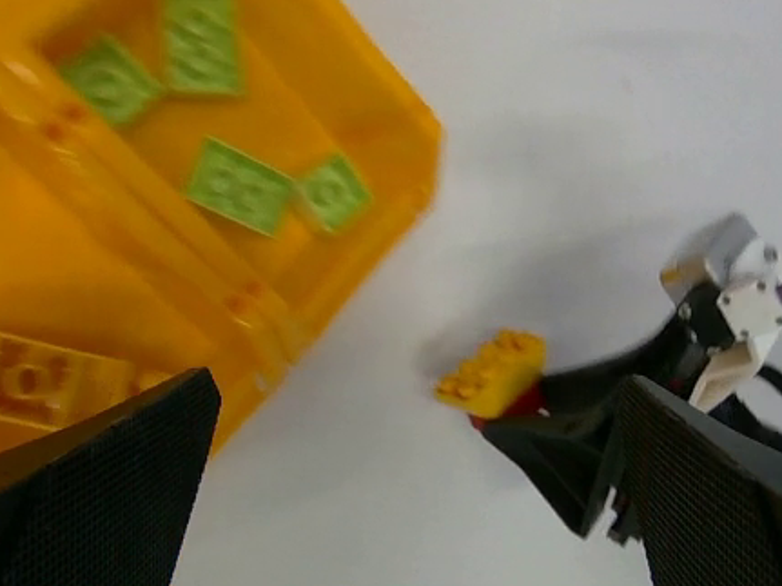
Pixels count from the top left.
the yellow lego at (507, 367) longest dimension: 60mm.
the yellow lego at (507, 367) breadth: 32mm.
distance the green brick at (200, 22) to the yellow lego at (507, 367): 222mm.
